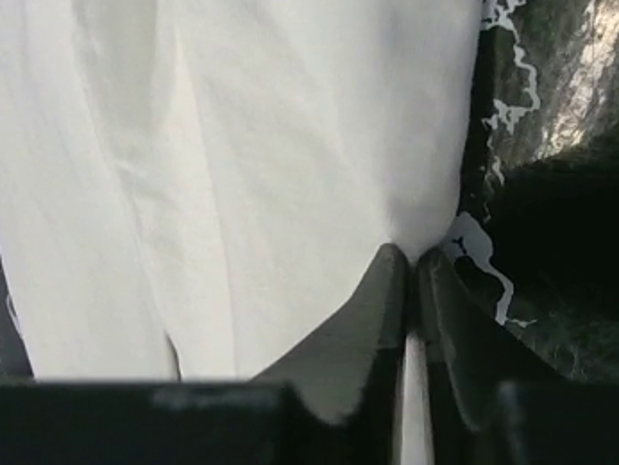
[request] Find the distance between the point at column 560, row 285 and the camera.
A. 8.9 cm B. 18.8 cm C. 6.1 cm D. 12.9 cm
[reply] D
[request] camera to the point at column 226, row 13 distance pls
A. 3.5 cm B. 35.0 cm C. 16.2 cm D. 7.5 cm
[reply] C
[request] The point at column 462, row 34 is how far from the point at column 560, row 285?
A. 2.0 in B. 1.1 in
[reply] A
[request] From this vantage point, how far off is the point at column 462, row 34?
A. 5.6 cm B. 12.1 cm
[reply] B
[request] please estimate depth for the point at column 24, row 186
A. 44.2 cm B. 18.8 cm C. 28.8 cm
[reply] C
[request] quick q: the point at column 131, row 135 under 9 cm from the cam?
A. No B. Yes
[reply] A
